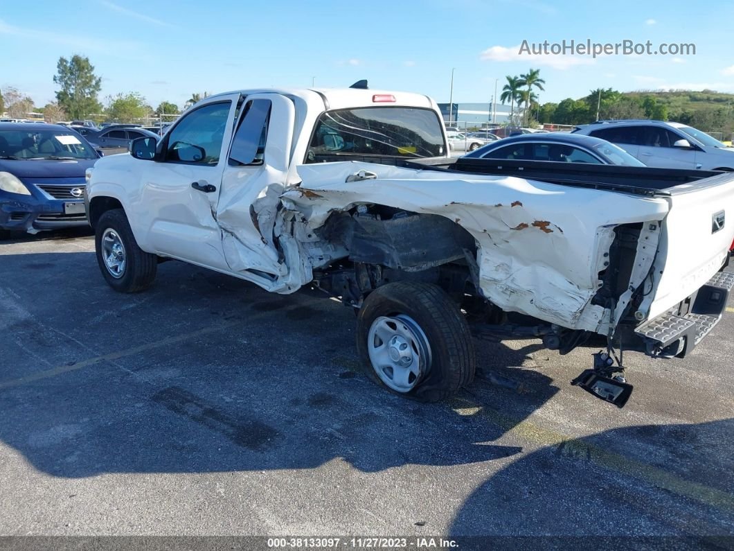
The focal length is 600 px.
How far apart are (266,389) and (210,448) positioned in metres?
0.82

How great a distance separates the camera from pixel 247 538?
2.77m

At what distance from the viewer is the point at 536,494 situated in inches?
122

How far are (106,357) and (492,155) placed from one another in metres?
6.60

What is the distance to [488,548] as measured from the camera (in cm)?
271

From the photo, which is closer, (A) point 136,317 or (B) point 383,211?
(B) point 383,211

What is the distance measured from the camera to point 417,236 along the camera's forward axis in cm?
393

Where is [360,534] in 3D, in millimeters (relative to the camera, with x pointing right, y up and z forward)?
(-31, -1219, 2809)

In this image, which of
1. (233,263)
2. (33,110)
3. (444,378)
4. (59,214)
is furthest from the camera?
(33,110)

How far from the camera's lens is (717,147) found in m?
12.3

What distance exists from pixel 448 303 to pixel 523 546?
155 centimetres

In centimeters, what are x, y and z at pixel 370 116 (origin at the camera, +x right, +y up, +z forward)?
(3, 137, 516)

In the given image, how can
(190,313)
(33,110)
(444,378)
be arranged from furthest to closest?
1. (33,110)
2. (190,313)
3. (444,378)

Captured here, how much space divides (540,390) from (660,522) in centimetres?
151

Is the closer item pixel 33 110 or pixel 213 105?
pixel 213 105

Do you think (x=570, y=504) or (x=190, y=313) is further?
(x=190, y=313)

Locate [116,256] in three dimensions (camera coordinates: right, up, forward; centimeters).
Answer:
(-273, 21, 651)

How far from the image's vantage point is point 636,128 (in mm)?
12789

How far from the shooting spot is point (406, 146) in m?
5.53

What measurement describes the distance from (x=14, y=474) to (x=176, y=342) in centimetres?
201

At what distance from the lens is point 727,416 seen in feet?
13.0

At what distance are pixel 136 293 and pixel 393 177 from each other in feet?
12.7

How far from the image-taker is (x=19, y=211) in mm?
8578
